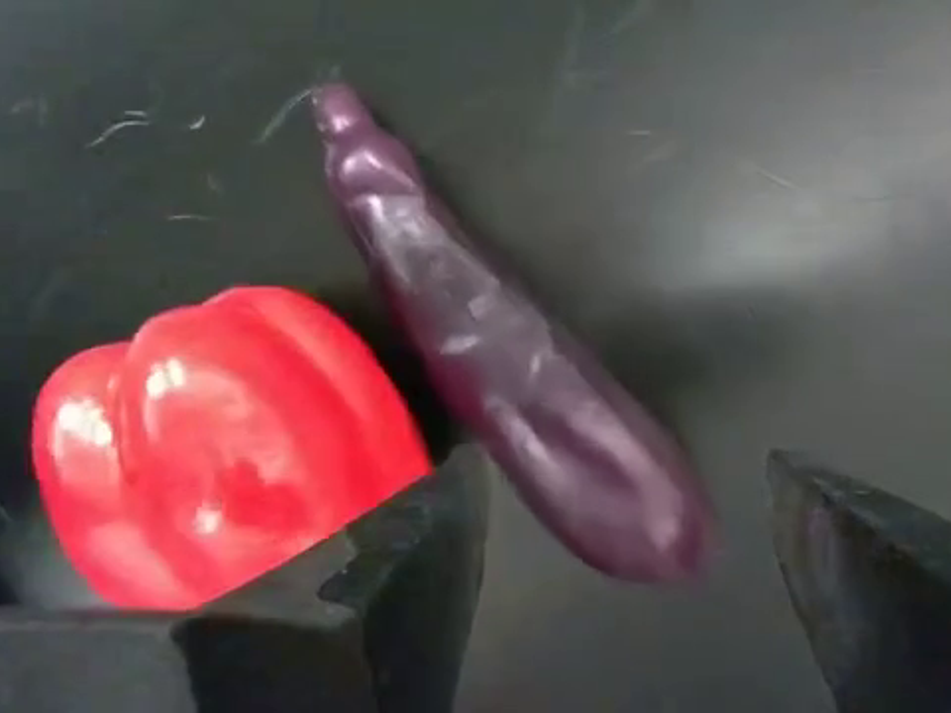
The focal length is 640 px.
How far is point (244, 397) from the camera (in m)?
0.135
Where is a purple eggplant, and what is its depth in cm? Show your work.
Location: (510, 367)
Edges: (437, 391), (534, 303)
Size in the image = √((534 - 437)² + (391 - 303)²) = 131 px
Physical size ≈ 3.3 cm
Depth = focal length × physical size / size in the image = 640 × 3.3 / 131 = 16.1 cm
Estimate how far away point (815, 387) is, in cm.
19.2
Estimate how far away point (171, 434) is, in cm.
13.0
